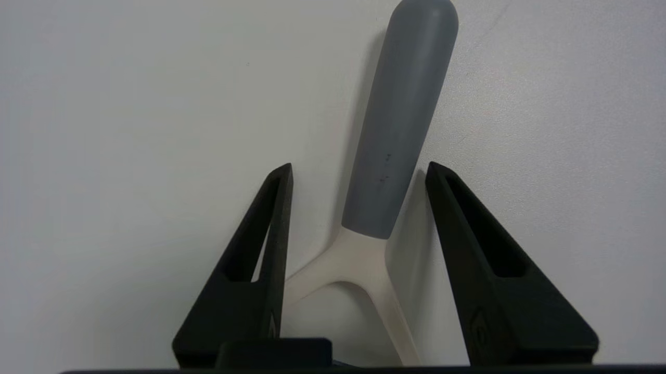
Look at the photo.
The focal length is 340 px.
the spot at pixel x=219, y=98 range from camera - 0.134 meters
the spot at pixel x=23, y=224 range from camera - 0.133 meters
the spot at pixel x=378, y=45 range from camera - 0.134 meters
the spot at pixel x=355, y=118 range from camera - 0.133 meters
